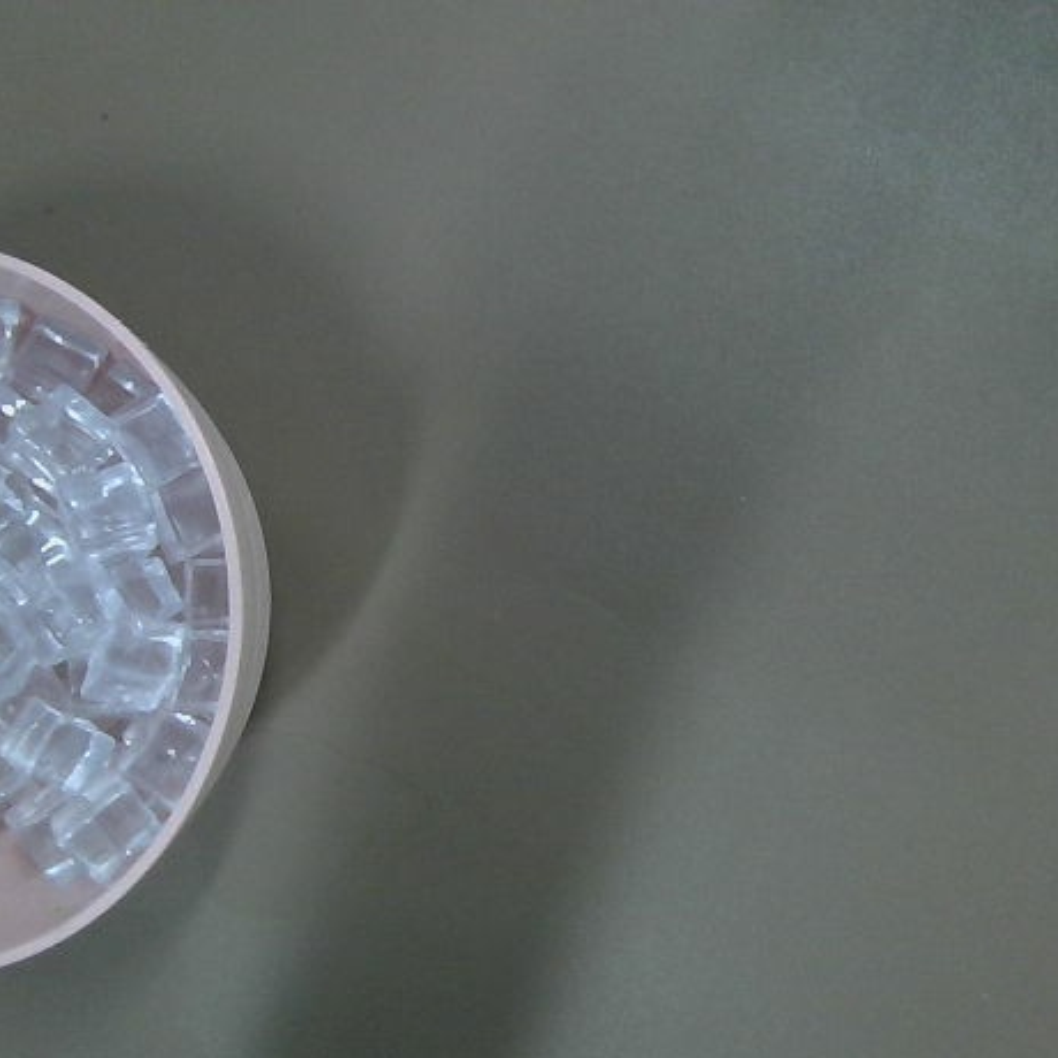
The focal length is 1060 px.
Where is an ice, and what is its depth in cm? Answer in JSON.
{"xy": [132, 677], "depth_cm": 31.3}
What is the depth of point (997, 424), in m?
0.332
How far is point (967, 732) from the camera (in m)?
0.333
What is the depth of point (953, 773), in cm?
33.3
